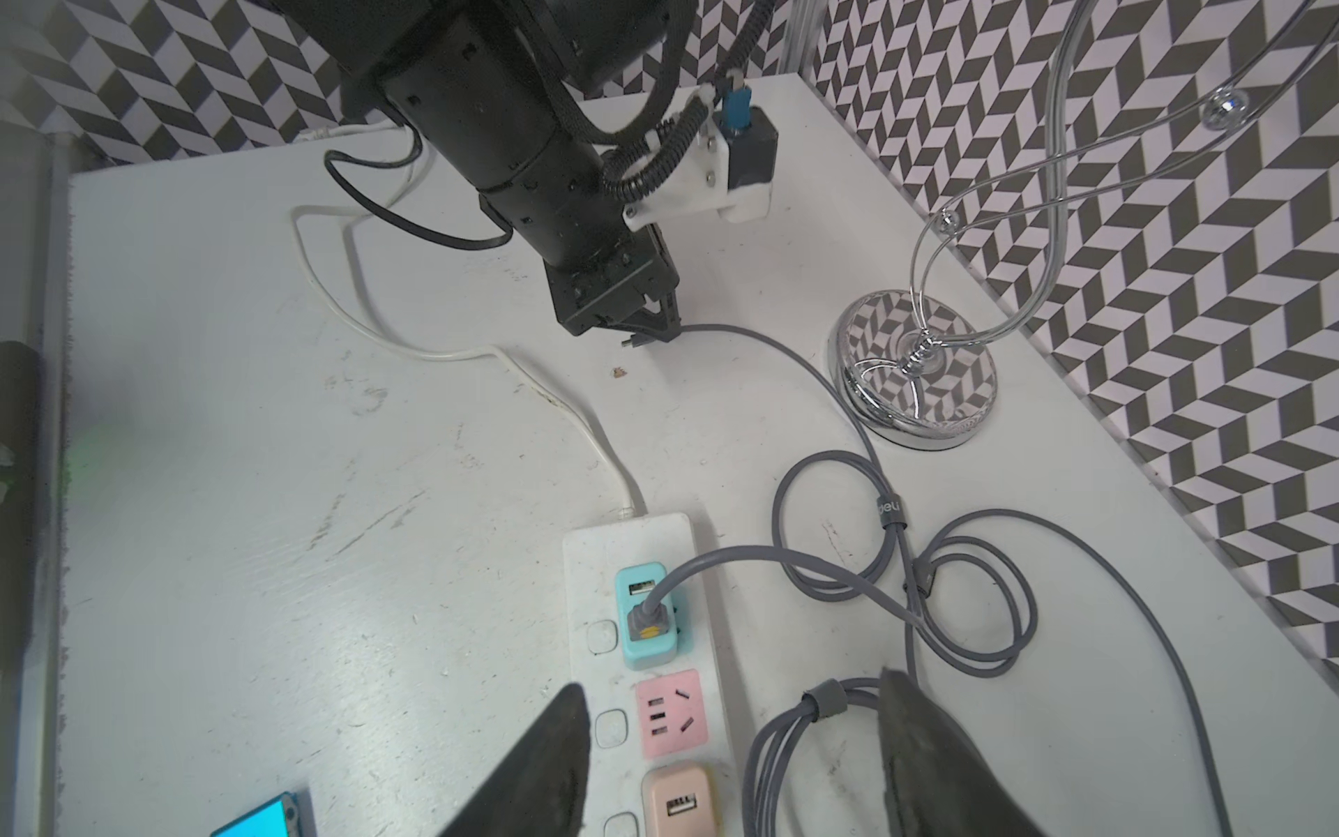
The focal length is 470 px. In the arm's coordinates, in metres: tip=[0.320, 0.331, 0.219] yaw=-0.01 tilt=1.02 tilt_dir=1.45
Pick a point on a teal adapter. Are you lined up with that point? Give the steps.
Teal adapter: pixel (651, 652)
Spot straight below the gripper: (639, 724)
Gap right in the picture ≈ 0.001 m
Gap up in the picture ≈ 0.029 m
Picture right, in the arm's axes = (cos(yaw), sin(yaw)) = (cos(-0.01), sin(-0.01)) = (1.000, -0.010)
Picture up, in the arm's axes = (-sin(yaw), cos(yaw)) = (0.010, 1.000)
Move = gap right · picture right + gap up · picture up = 0.001 · (1.000, -0.010) + 0.029 · (0.010, 1.000) = (0.001, 0.029) m
Target = tip + move = (0.320, 0.331) + (0.001, 0.029) = (0.321, 0.360) m
Distance to move = √(0.001² + 0.029²) = 0.029 m
Lined up (within 0.02 m)? 0.029 ≥ 0.02, so no
